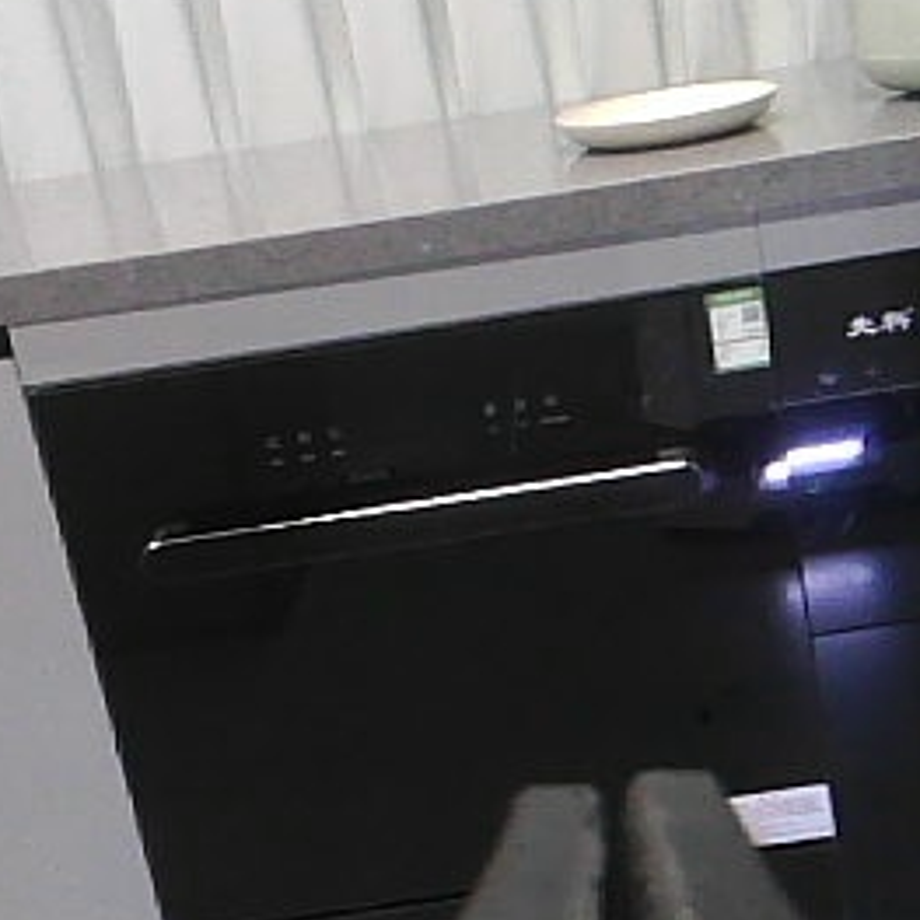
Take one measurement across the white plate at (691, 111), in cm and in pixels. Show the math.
True size: about 17.7 cm
Edge pixels: (561, 130), (769, 101)
Size in pixels = sqrt((769 - 561)^2 + (130 - 101)^2) = 210 px
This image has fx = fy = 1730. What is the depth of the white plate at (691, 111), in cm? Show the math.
Distance from the camera = focal length * true size / size in pixels = 1730 * 17.7 / 210 = 145.8 cm
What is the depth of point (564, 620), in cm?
144.6
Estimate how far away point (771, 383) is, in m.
1.391
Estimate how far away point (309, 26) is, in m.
1.925
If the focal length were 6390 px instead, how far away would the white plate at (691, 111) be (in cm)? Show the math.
Distance from the camera = focal length * true size / size in pixels = 6390 * 17.7 / 210 = 538.6 cm
